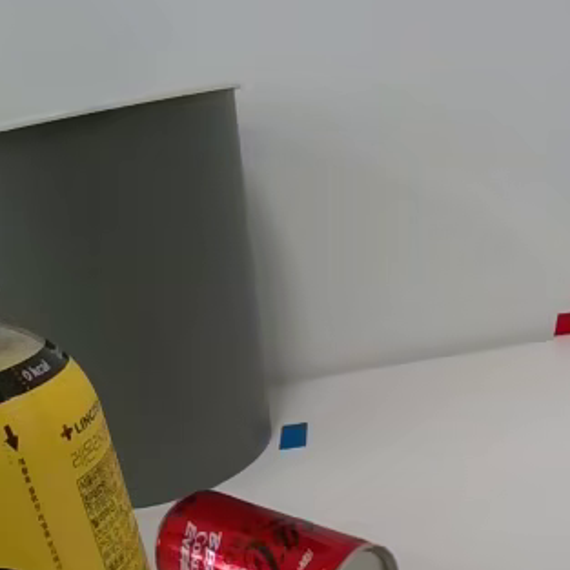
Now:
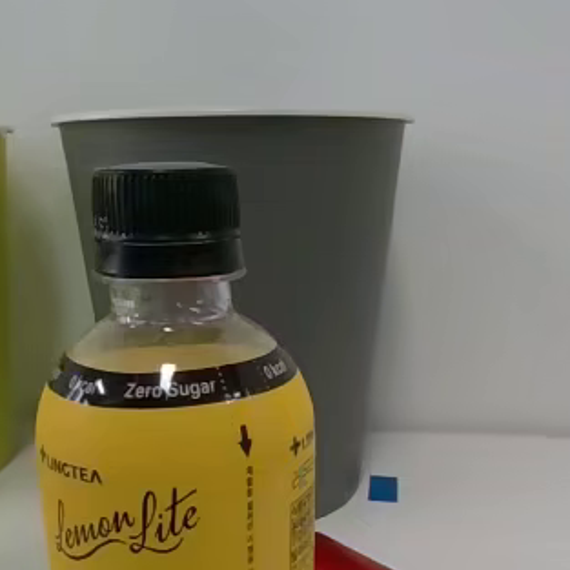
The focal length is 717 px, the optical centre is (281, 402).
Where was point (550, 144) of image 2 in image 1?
[390, 78]
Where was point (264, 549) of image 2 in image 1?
[60, 523]
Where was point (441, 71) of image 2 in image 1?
[271, 27]
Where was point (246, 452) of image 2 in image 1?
[14, 447]
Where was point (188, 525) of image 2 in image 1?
out of view
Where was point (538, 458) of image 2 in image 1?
[438, 377]
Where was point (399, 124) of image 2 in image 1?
[227, 93]
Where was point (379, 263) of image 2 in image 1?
[237, 227]
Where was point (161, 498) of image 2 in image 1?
out of view
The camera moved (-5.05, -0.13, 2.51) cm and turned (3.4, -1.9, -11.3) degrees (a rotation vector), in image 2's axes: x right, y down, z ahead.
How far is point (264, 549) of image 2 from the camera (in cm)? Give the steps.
Same point in image 1: (60, 523)
Lens distortion: small
Corrected for the turn = (60, 523) rotated by (-3.4, 1.9, 11.3) degrees = (60, 522)
Shift in x = 60 - 264 = -204 px
Pixels from centre = 60 - 281 = -221 px
Depth = (focal length · move right - pixels from centre · move ahead) / shift = (717 · (-5.05) - (-221) · 2.51) / (-204) = (-3620.85 - (-554.71)) / (-204) = -3066.14 / (-204) = 15.0 cm
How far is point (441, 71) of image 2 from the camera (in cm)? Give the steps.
Same point in image 1: (271, 27)
Lens distortion: small
Corrected for the turn = (271, 27) rotated by (-3.4, 1.9, 11.3) degrees = (362, 86)
Shift in x = 362 - 441 = -79 px
Pixels from centre = 362 - 281 = 81 px
Depth = (focal length · move right - pixels from centre · move ahead) / shift = (717 · (-5.05) - 81 · 2.51) / (-79) = (-3620.85 - 203.31) / (-79) = -3824.16 / (-79) = 48.4 cm
